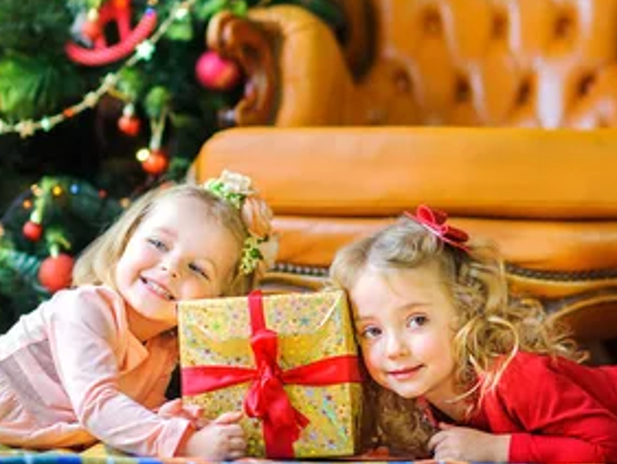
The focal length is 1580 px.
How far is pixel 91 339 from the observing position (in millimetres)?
2149

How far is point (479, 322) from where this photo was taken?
2.09 metres

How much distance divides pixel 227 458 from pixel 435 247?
408 mm

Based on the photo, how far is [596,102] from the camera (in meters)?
3.66

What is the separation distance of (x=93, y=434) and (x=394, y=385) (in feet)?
1.31

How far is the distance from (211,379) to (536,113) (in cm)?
185

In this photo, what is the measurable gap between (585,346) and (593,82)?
24.9 inches

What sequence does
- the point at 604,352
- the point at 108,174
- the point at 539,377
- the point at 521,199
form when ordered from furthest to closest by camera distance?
the point at 604,352 → the point at 108,174 → the point at 521,199 → the point at 539,377

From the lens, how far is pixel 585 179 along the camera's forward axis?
272cm

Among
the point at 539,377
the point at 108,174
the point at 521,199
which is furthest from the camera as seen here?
the point at 108,174

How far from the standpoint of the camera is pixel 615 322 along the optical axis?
2.82m

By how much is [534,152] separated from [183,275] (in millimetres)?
802

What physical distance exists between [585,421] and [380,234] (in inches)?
14.7

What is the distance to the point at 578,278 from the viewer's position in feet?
9.00

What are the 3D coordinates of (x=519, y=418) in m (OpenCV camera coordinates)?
(0.28, 0.25, 2.08)

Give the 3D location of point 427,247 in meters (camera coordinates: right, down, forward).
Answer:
(0.16, 0.02, 2.14)

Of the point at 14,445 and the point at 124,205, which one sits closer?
the point at 14,445

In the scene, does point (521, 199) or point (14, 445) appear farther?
point (521, 199)

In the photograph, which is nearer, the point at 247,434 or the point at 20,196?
the point at 247,434

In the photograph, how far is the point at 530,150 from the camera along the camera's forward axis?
108 inches

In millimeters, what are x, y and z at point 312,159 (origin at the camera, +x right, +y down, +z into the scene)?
(8, -129, 2816)

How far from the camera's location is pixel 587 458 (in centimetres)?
202

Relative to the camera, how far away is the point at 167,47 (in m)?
3.21
